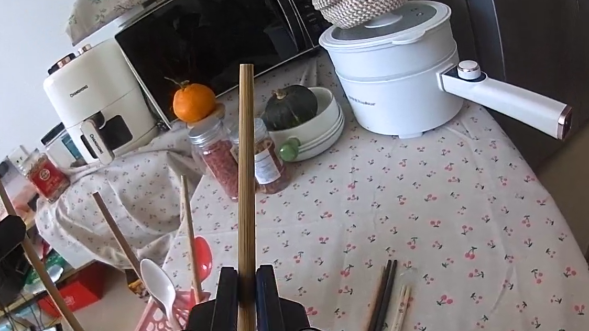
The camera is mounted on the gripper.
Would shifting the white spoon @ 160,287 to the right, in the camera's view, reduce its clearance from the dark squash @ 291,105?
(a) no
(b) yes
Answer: b
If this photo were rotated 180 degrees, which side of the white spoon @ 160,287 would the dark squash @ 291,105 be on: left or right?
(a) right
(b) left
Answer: b
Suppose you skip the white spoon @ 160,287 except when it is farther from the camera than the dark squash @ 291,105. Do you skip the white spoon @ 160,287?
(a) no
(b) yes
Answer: b
